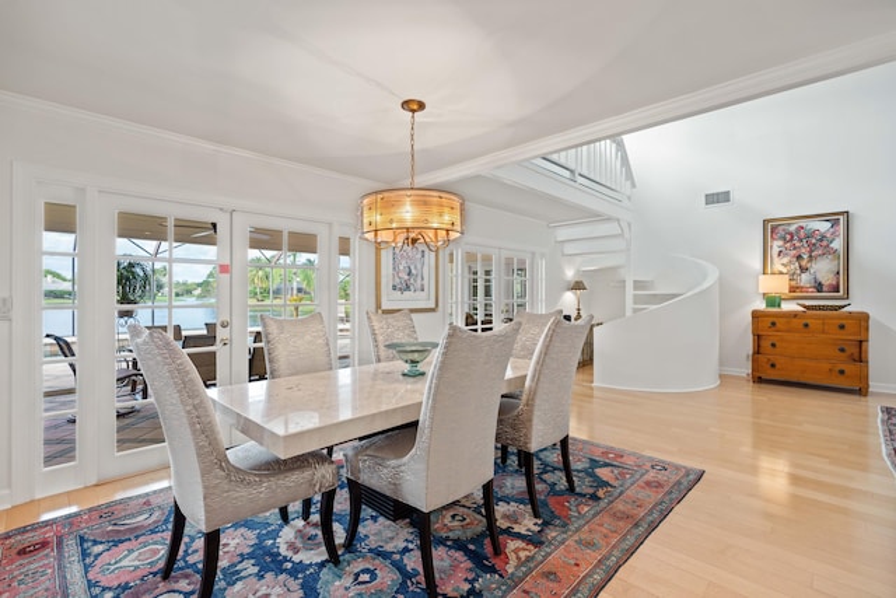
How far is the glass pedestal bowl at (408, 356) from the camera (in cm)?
247.1
